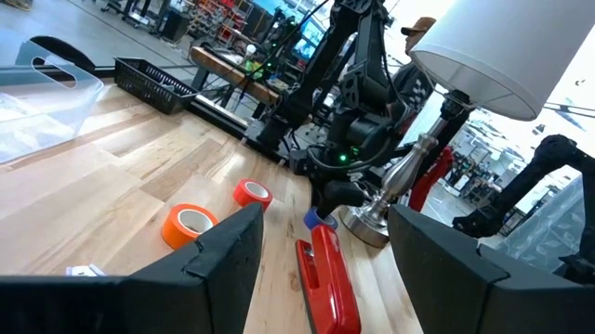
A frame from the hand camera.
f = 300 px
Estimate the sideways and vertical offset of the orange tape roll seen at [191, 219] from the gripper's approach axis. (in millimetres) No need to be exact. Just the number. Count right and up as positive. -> -143, -126
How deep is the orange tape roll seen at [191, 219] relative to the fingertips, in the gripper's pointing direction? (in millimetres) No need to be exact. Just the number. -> 225
